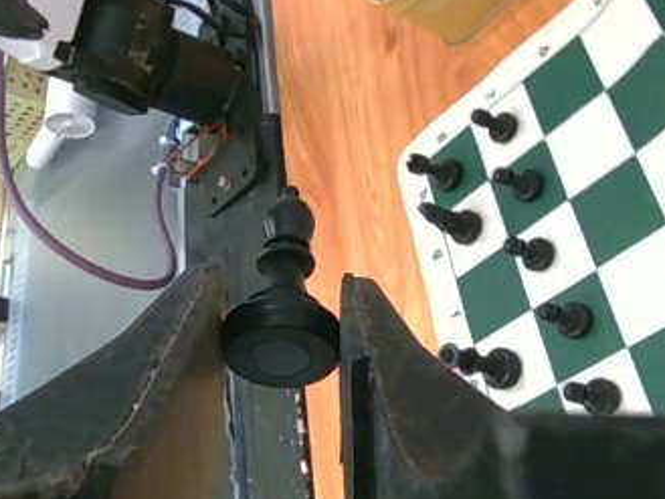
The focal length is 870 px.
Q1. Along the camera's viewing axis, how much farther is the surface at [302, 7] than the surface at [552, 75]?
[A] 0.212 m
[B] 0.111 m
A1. A

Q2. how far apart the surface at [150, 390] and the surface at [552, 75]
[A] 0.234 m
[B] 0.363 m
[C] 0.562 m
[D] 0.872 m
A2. B

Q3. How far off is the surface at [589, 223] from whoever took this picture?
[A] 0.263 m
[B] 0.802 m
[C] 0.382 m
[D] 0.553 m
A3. C

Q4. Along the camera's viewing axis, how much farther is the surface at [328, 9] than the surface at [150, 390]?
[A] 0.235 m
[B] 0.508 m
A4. B

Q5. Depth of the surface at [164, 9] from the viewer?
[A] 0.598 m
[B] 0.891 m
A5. A

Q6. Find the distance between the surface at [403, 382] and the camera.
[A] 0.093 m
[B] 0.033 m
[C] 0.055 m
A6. A

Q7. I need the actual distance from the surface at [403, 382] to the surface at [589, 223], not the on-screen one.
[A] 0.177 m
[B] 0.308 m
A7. B

